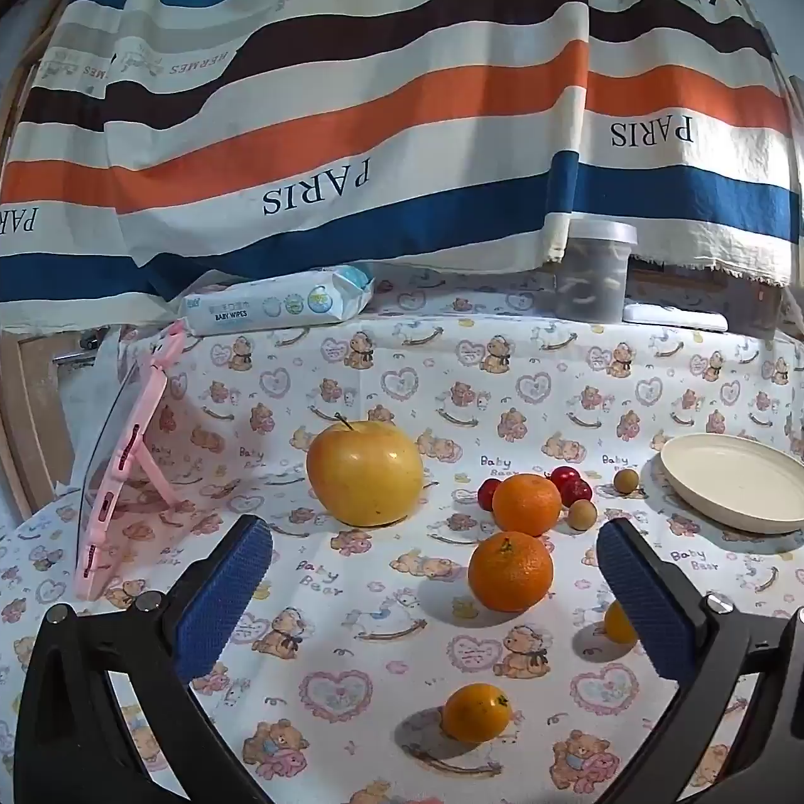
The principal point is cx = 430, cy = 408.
> Estimate the camera-relative 3D coordinates of the large yellow apple. Units: cm. Axes: x forward, y left, z up.
[26.5, 4.6, -4.3]
> Can you work out the 3D position of the baby wipes pack relative to the camera? Please use x forward, y left, z up and give the numbers in cm.
[34.4, 10.2, 10.5]
> From the gripper camera's point of view, where exactly is the mandarin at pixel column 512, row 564? Please answer with x, y, z in cm using the axes x forward, y left, z up.
[19.4, -4.4, -8.6]
